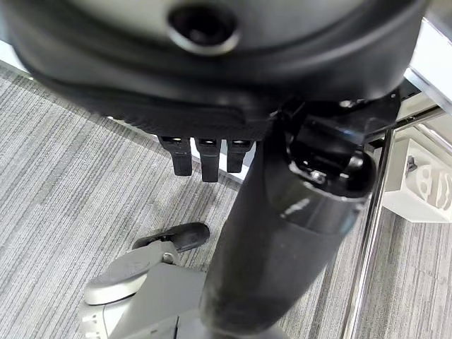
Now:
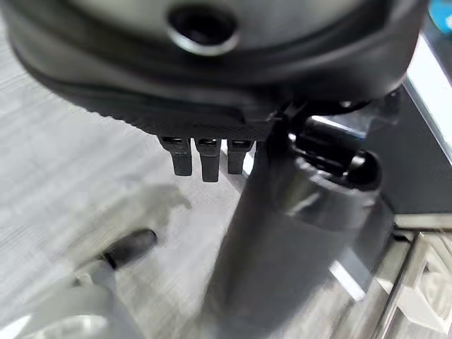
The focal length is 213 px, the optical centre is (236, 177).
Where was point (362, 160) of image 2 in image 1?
on the gripper
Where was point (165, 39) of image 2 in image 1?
on the gripper
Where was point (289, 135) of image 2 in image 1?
moved
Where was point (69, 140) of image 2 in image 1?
out of view
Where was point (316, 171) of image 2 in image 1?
moved
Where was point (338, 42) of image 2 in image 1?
on the gripper
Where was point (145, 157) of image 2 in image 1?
[61, 193]
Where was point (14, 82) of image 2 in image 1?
out of view
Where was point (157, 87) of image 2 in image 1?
on the gripper
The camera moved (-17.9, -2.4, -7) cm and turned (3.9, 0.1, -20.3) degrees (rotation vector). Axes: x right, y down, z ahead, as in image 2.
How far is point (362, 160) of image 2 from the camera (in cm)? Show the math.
Same point in image 1: it moves with the camera, so can't triangulate
Estimated depth ≈ 7.6 cm
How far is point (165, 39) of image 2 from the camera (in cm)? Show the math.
Same point in image 1: it moves with the camera, so can't triangulate
Estimated depth ≈ 5.0 cm
